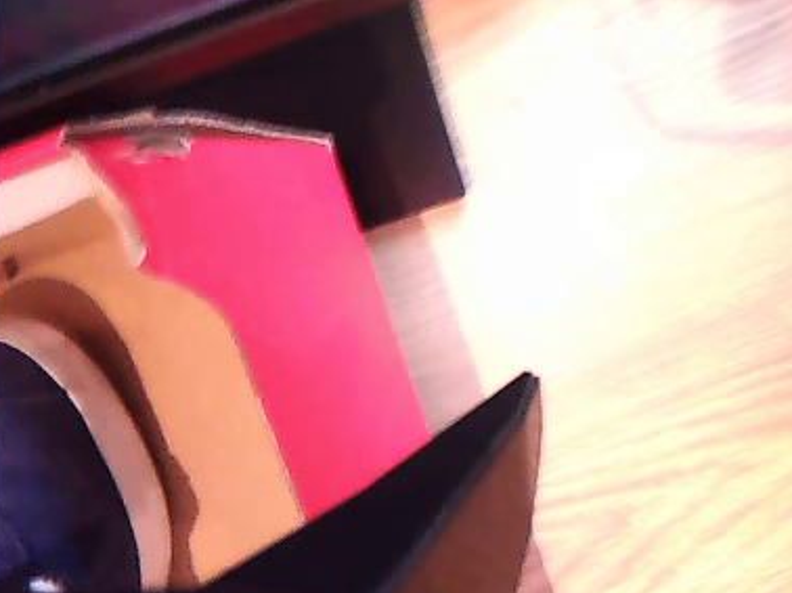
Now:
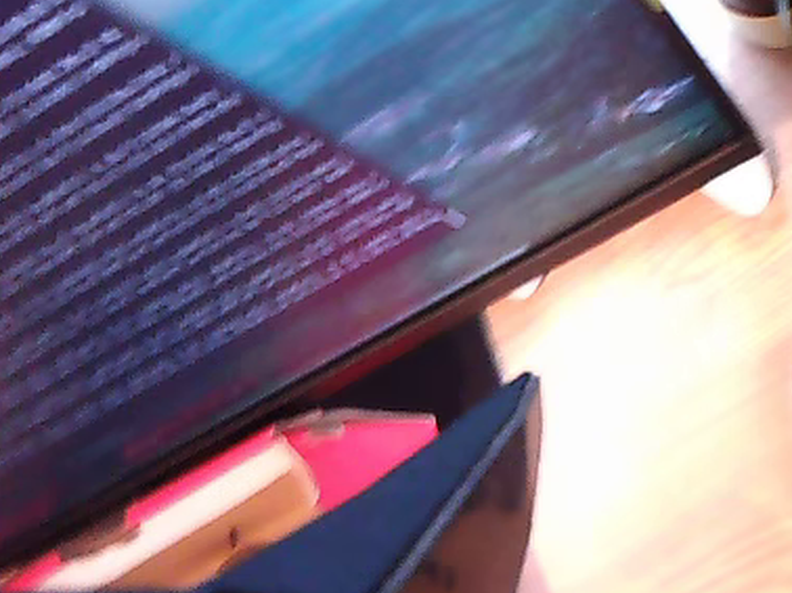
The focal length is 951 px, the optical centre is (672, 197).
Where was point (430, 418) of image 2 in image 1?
[328, 138]
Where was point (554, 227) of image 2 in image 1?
out of view
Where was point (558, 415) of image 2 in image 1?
[519, 161]
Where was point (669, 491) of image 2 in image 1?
[672, 287]
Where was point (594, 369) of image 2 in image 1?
[580, 104]
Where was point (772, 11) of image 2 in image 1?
out of view
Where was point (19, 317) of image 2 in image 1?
out of view
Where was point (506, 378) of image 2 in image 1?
[444, 96]
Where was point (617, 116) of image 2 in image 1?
out of view
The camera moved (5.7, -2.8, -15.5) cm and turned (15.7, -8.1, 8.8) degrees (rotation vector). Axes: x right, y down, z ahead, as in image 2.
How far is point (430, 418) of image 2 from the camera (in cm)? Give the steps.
Same point in image 1: (328, 138)
Lens distortion: small
Corrected for the turn = (328, 138) rotated by (-15.7, 8.1, -8.8) degrees = (482, 441)
Shift in x = 482 − 430 = 52 px
Pixels from centre = 482 − 672 = -190 px
Depth = (focal length × move right − pixels from centre × move ahead) / shift = (951 × 5.7 − (-190) × (-15.5)) / 52 = (5420.7 − 2945) / 52 = 2475.7 / 52 = 47.6 cm
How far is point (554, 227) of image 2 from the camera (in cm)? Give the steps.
Same point in image 1: out of view, so can't triangulate
Depth by eye ≈ 35.8 cm
